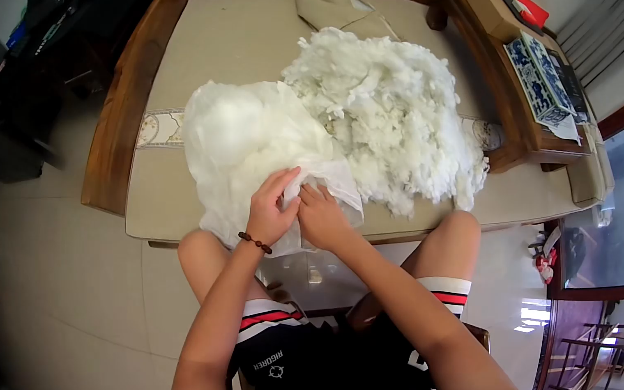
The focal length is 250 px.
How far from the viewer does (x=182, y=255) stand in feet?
1.44

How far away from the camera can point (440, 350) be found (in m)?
0.27

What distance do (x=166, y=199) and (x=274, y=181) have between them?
0.32 metres

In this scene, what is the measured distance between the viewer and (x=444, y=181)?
1.570 feet

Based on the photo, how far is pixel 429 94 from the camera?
1.566 feet

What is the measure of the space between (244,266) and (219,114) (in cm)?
29.1

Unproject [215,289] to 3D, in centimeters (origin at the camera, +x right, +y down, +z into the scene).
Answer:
(-15.4, 15.2, 36.4)

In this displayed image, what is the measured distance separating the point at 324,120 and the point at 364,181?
20.2 centimetres

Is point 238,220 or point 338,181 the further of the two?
point 238,220

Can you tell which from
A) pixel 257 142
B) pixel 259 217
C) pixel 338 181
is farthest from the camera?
pixel 257 142

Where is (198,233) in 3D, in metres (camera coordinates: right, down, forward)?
(-0.222, 0.076, 0.455)

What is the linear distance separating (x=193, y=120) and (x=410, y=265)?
23.40 inches

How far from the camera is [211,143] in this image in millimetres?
473

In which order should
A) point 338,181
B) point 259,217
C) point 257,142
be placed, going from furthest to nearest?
point 257,142 > point 338,181 > point 259,217

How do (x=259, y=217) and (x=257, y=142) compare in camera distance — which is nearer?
(x=259, y=217)

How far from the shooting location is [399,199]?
0.53 m

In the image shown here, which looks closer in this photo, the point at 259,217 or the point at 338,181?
the point at 259,217

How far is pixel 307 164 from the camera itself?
1.527ft

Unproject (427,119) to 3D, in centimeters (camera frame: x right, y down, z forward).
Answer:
(24.0, -15.7, 47.0)

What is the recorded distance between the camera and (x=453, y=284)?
43.9cm

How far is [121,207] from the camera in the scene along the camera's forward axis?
48.6cm

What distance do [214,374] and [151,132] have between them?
588 mm

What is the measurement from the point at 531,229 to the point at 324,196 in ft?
4.82
